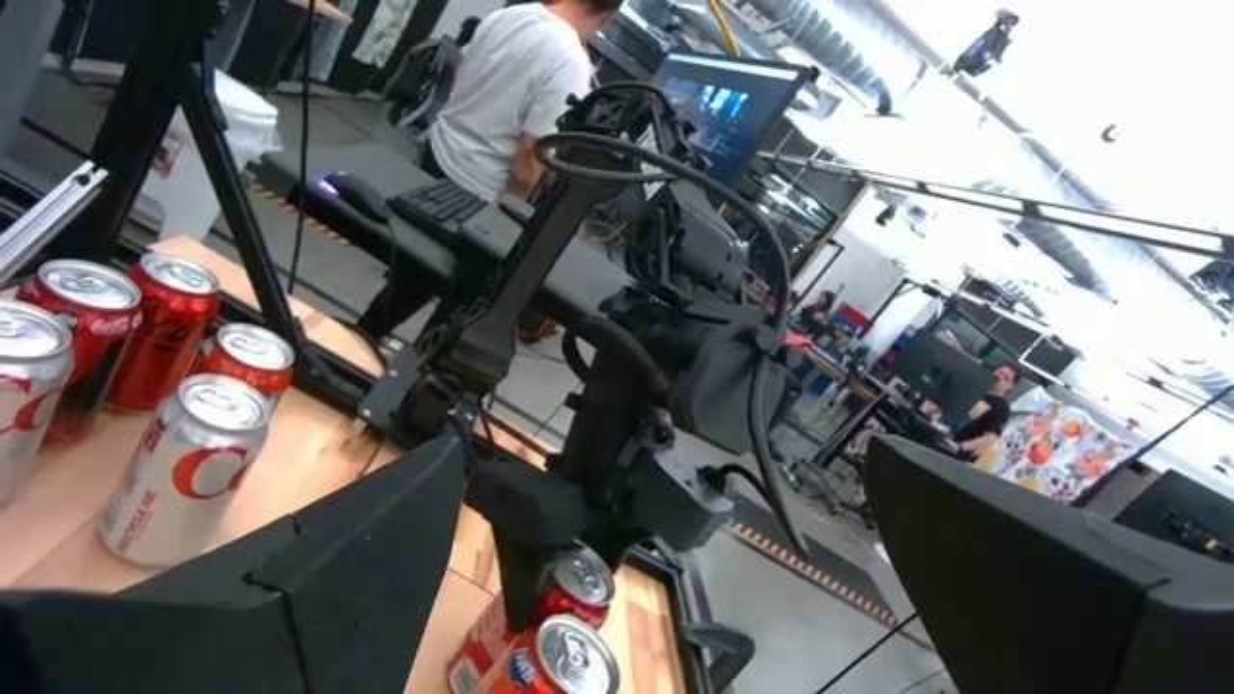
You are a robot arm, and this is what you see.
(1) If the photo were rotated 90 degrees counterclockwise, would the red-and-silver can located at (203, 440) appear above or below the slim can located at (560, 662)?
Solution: Below.
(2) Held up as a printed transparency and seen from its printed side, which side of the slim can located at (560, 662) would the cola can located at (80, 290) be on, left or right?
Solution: Left.
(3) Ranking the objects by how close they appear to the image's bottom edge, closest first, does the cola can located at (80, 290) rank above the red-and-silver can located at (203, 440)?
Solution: No.
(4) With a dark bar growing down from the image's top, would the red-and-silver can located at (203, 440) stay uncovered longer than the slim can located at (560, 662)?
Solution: No.
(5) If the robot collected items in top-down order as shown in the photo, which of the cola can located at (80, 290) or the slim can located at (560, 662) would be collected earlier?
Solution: The cola can.
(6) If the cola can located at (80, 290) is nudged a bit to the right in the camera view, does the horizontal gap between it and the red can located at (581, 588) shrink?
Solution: Yes.
